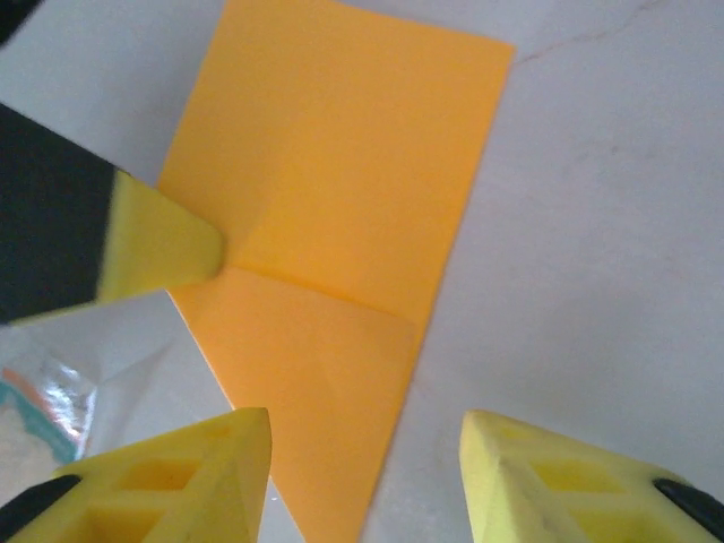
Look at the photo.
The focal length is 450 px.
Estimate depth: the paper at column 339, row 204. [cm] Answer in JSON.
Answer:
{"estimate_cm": 16.1}
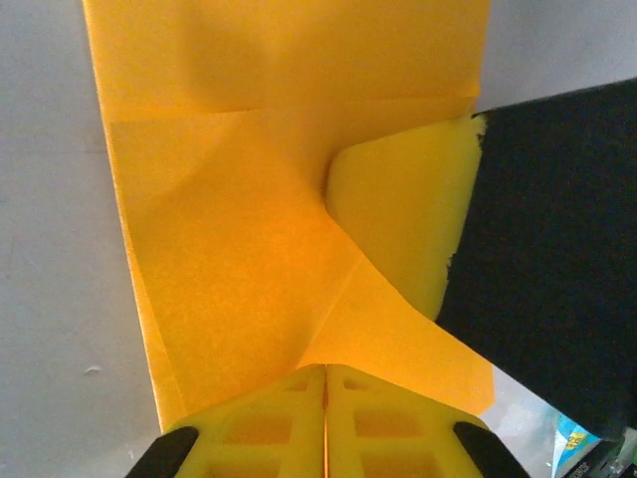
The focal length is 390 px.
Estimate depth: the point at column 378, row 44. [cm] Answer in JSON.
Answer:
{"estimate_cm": 8.9}
